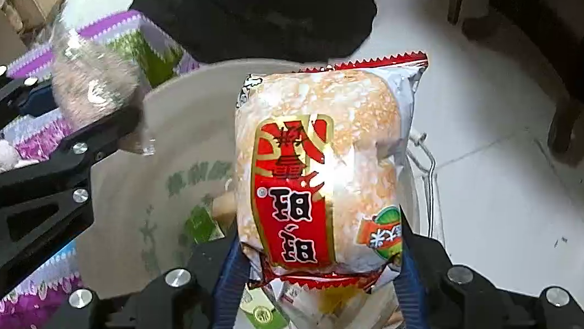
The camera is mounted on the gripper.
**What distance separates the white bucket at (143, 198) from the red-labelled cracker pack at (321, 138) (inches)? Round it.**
about 10 in

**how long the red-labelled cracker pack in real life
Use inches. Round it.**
about 3 in

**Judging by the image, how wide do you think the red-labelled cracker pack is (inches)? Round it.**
about 2 in

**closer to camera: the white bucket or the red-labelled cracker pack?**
the red-labelled cracker pack

